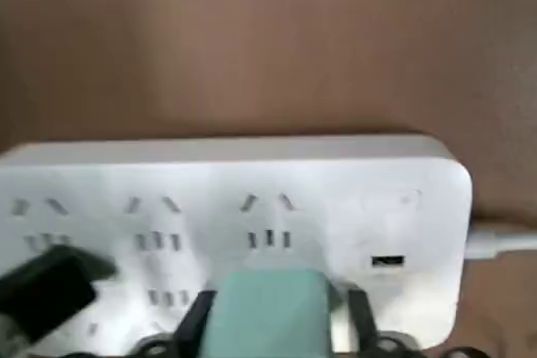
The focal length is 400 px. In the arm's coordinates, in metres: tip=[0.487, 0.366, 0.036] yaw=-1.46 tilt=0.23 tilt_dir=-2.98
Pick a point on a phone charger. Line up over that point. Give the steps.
Phone charger: at (269, 334)
Where the gripper would land: (285, 306)
Offset right in the image ≈ -0.003 m
Offset up in the image ≈ 0.018 m (measured in the arm's xy plane; from this camera angle, the point appears below the landing spot)
Image right, in the arm's axes = (cos(yaw), sin(yaw)) = (cos(-1.46), sin(-1.46)) = (0.111, -0.994)
Image up, in the arm's axes = (-sin(yaw), cos(yaw)) = (0.994, 0.111)
Move = offset right × image right + offset up × image up = -0.003 × (0.111, -0.994) + 0.018 × (0.994, 0.111) = (0.018, 0.005) m
Target = tip + move = (0.487, 0.366) + (0.018, 0.005) = (0.505, 0.371) m
Distance to move = √(0.018² + 0.005²) = 0.019 m
Lined up before moving (within 0.02 m)? 0.019 < 0.02, so yes
